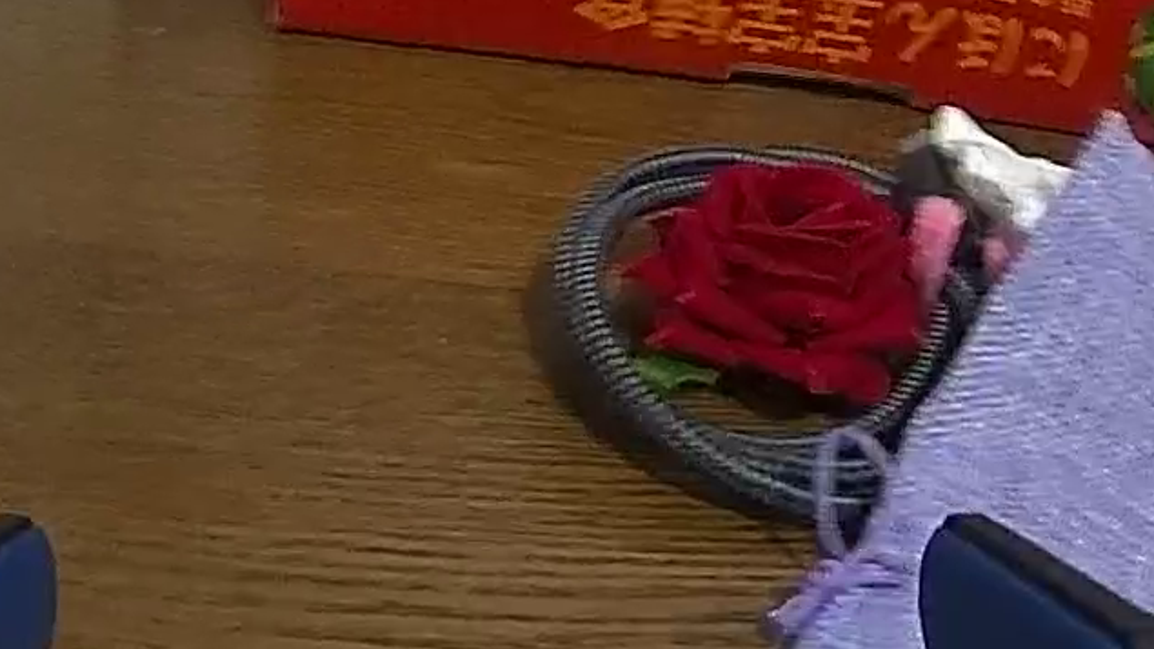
Hey, how wide's the red rose?
a. 1.7 cm
b. 3.0 cm
c. 5.1 cm
Answer:
c
Find the real distance, not the image one, between the red rose at (784,271) and the lavender woven fabric pouch at (1107,411).
a. 3.2 cm
b. 6.5 cm
Answer:
b
What's the distance to the red rose from the camera position?
a. 54.6 cm
b. 24.1 cm
c. 36.3 cm
d. 82.2 cm
Answer:
b
What is the distance between the camera and the lavender woven fabric pouch?
a. 38.8 cm
b. 22.1 cm
Answer:
b
